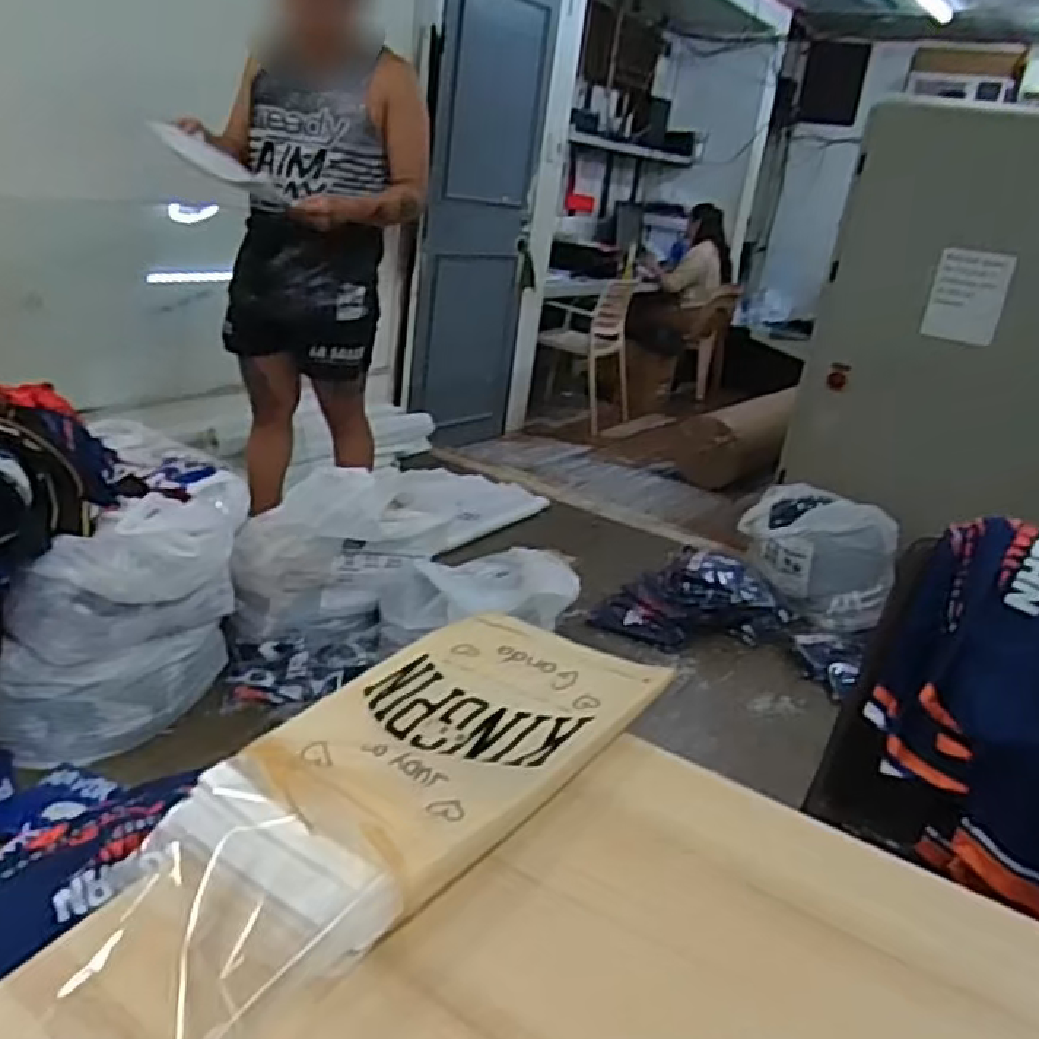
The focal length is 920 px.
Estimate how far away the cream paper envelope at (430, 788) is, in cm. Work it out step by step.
Edge pixels: (400, 900), (671, 670)
Real size ≈ 31.0 cm
Size in pixels = √((671 − 400)² + (900 − 670)²) = 355 px
Distance = focal length × real size / size in pixels = 920 × 31.0 / 355 = 80.3 cm
